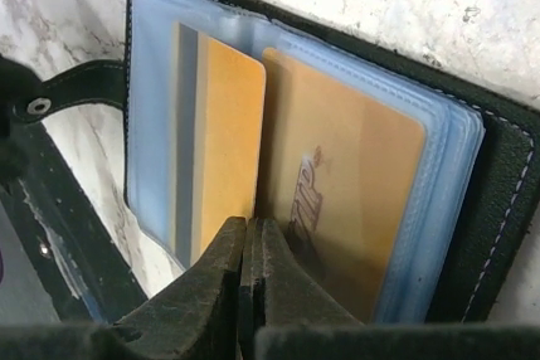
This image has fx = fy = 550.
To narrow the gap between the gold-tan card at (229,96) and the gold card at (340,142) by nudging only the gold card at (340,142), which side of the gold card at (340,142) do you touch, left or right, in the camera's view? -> right
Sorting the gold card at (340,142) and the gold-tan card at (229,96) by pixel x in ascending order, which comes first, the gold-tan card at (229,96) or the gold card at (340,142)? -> the gold-tan card
